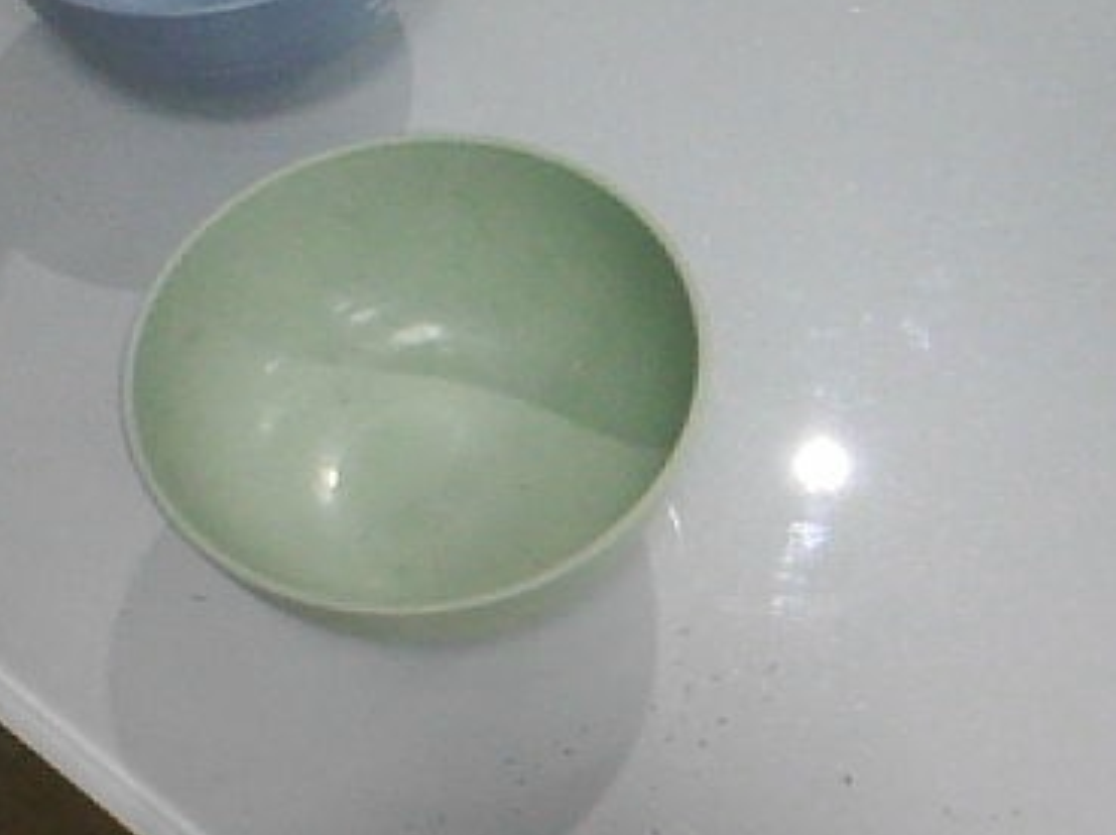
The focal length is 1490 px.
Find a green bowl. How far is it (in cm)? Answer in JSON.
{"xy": [412, 367], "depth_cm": 41.0}
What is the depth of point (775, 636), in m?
0.368
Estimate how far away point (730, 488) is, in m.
0.388
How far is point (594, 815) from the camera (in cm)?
34.8
